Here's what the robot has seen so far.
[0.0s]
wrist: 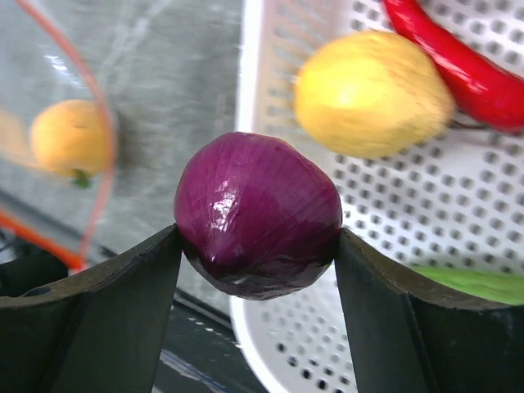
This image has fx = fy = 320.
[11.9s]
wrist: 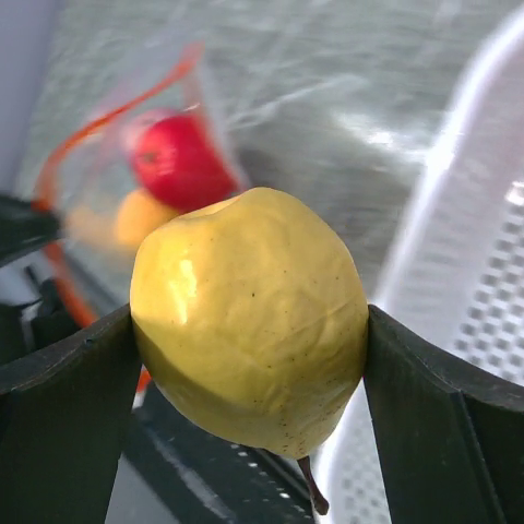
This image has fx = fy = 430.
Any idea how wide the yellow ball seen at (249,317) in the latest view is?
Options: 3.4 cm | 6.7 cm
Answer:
6.7 cm
